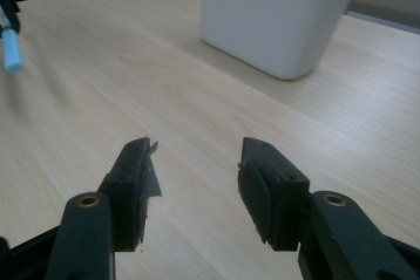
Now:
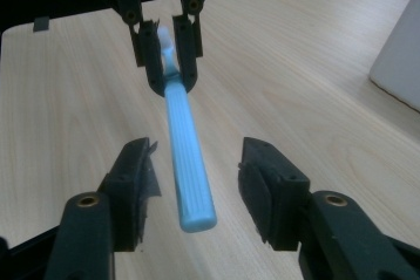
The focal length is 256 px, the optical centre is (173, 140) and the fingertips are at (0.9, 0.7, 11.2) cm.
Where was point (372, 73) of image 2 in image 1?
[202, 34]
